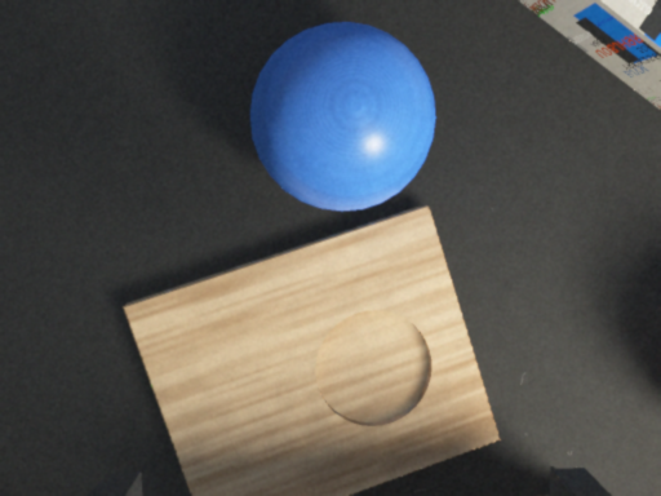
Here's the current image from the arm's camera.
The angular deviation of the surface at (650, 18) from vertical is 90 degrees.
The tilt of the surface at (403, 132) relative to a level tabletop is 34 degrees.
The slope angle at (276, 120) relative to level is 49 degrees.
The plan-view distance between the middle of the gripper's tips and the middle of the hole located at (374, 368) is 0.9 in.
